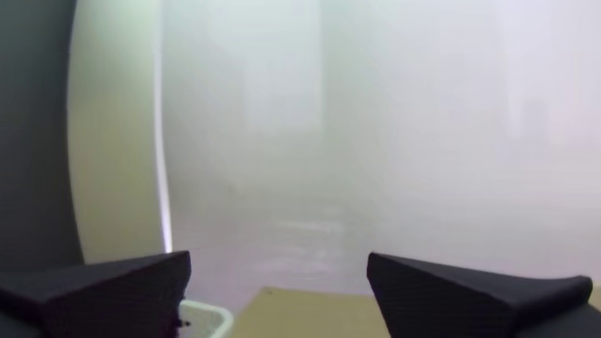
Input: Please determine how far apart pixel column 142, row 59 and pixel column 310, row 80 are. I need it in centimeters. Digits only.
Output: 55.1
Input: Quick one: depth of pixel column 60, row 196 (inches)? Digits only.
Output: 37.2
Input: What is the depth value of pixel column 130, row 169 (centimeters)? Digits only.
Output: 86.8
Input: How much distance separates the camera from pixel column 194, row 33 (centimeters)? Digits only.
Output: 74.6
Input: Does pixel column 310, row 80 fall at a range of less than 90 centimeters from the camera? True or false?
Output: True
